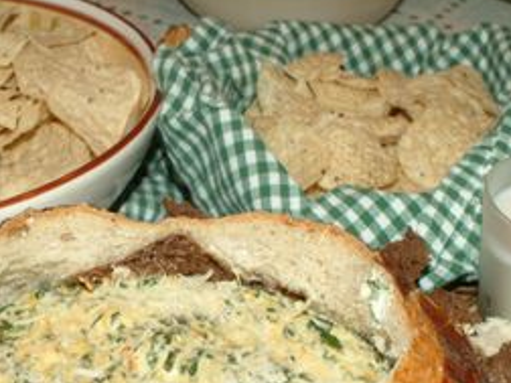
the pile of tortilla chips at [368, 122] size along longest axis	14.0cm
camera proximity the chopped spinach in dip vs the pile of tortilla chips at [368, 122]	The chopped spinach in dip
